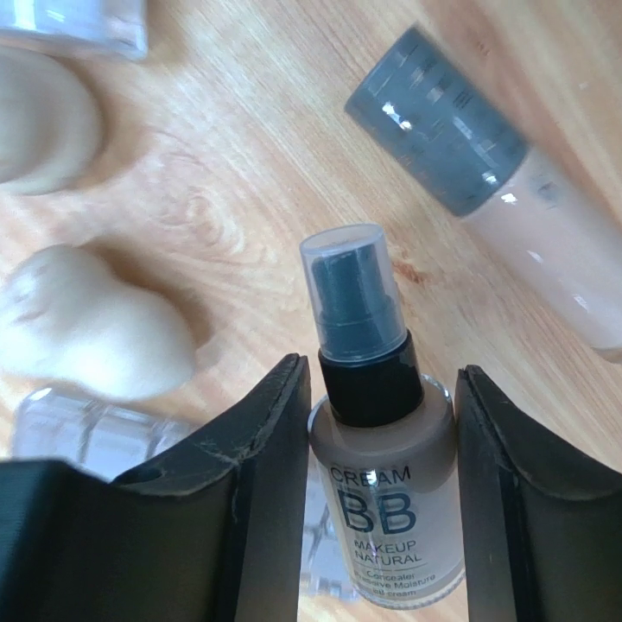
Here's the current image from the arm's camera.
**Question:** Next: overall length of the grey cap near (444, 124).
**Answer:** 4.7 centimeters.

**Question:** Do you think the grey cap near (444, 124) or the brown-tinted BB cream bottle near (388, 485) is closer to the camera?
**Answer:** The brown-tinted BB cream bottle.

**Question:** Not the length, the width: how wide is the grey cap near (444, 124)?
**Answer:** 2.9 centimeters.

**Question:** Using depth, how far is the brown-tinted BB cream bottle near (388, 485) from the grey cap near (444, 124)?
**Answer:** 9.4 centimeters.

